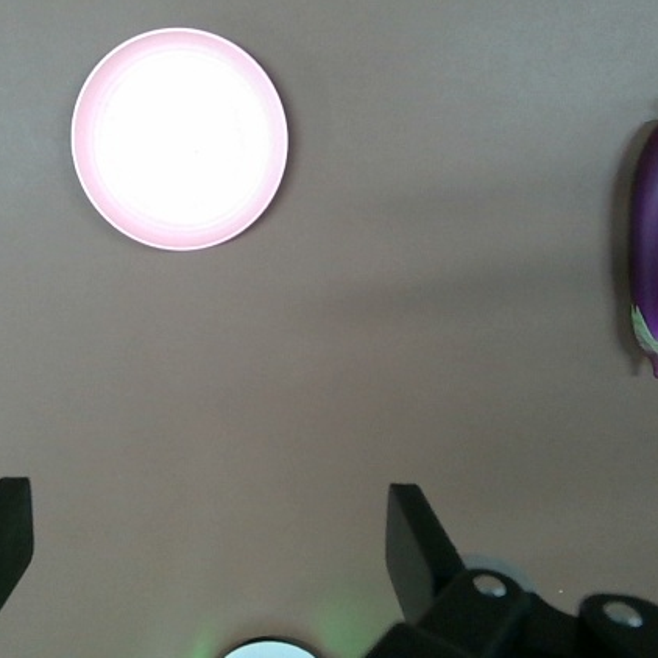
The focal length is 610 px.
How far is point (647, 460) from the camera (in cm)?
64.1
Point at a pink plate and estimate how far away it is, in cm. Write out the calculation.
Pixel: (178, 139)
Edge pixels: (179, 28), (179, 248)
Apparent size = 248 − 28 = 220 px
Physical size ≈ 19.6 cm
Depth = focal length × physical size ÷ apparent size = 610 × 19.6 ÷ 220 = 54.3 cm
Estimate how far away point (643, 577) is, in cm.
67.1
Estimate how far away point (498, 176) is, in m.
0.58
